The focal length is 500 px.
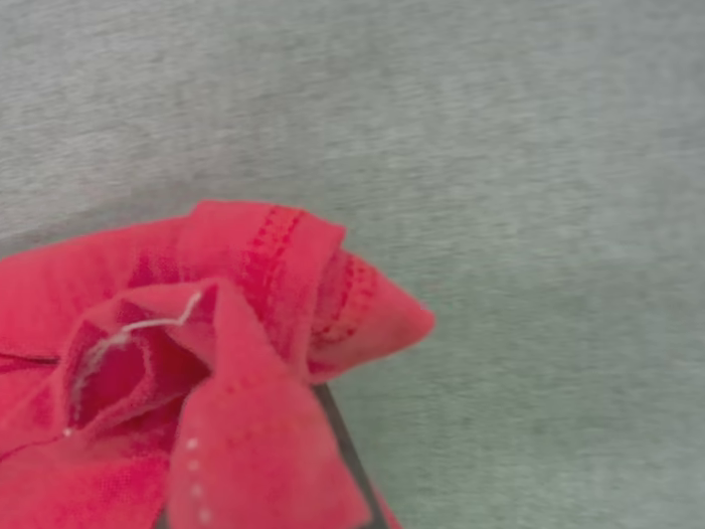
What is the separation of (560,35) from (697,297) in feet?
0.273

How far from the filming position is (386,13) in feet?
0.528

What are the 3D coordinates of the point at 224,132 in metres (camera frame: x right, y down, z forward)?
(-0.041, -0.042, 0.157)

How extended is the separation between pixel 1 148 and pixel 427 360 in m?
0.160

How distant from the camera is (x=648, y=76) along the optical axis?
0.160 m

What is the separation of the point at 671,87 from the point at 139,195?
6.32 inches

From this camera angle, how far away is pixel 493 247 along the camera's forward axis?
0.155 metres

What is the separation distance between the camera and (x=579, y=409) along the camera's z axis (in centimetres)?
15.1

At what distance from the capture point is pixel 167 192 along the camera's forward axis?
0.156 meters

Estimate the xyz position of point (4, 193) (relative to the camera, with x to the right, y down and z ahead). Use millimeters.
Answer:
(-120, -25, 156)

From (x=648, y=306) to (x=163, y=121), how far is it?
0.504 ft

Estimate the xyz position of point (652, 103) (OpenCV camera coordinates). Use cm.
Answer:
(8.4, -4.5, 15.9)

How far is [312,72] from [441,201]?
0.056 meters

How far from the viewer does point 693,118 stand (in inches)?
6.25

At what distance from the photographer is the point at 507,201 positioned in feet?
0.513

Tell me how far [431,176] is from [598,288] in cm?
5.6

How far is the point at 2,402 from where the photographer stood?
0.137m

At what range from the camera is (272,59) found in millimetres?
159
